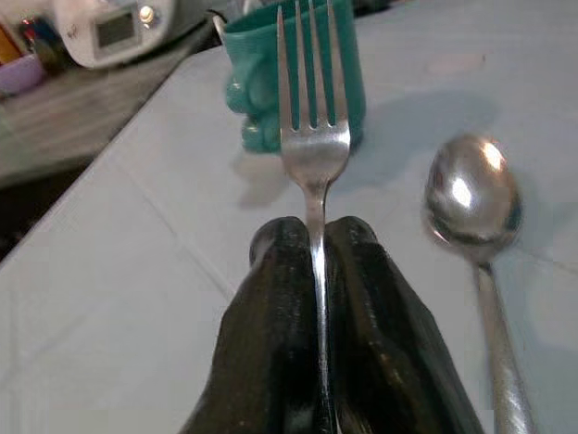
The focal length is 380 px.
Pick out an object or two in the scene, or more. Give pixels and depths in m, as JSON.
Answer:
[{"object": "fork", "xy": [313, 133], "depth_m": 0.124}, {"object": "teal mug", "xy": [258, 87], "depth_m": 0.200}]

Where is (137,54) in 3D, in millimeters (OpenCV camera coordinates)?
(-312, -334, 762)

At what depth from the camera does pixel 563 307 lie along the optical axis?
13.4 centimetres

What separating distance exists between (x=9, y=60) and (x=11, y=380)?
1137 mm

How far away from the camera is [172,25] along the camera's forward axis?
0.73 metres

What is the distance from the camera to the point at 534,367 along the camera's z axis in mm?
122

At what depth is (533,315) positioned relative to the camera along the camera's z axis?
0.14m

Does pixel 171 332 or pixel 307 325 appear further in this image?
pixel 171 332

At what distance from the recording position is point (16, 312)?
23.7cm

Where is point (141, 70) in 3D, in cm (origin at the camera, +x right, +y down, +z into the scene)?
(-29.4, -29.2, 73.7)

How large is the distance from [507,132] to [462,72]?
0.10 meters

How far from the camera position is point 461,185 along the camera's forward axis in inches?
6.72

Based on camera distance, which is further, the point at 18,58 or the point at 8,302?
the point at 18,58

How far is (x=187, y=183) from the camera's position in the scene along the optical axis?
0.979 feet

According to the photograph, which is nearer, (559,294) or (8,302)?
(559,294)

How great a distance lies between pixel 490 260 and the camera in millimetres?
156

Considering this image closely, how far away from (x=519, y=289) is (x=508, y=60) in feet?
0.74

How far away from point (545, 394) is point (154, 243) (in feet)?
0.71
